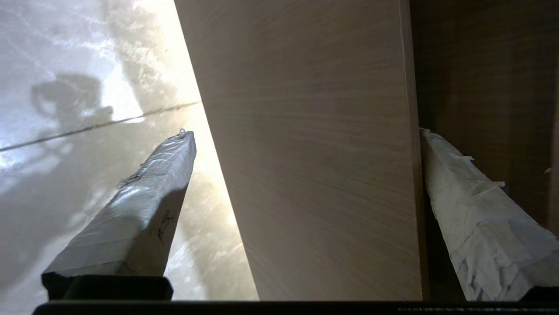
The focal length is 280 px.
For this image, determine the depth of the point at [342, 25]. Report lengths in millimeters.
Approximately 115 millimeters.
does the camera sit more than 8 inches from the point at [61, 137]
Yes.
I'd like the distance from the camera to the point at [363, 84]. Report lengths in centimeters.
Approximately 11.6 centimeters.
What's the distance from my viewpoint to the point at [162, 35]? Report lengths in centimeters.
Approximately 44.8 centimeters.
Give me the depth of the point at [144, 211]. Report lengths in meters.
Approximately 0.078 meters.
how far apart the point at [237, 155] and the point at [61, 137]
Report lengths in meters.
Approximately 0.343 meters.
